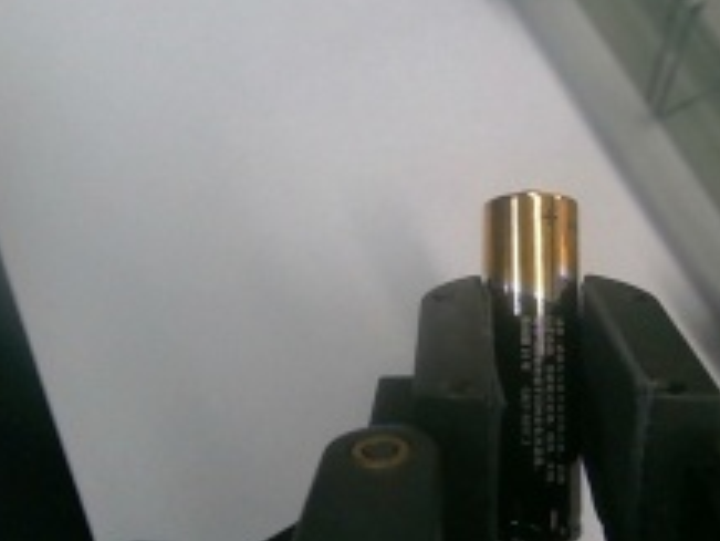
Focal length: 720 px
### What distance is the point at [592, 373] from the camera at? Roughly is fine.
Approximately 0.09 meters

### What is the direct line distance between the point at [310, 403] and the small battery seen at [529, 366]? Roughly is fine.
Approximately 0.08 meters

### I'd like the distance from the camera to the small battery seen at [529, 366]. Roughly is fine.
Approximately 0.09 meters

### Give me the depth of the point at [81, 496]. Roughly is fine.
Approximately 0.17 meters

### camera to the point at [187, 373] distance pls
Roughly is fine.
Approximately 0.17 meters

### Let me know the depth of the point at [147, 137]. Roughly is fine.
Approximately 0.19 meters

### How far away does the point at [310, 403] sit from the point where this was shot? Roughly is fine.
Approximately 0.16 meters

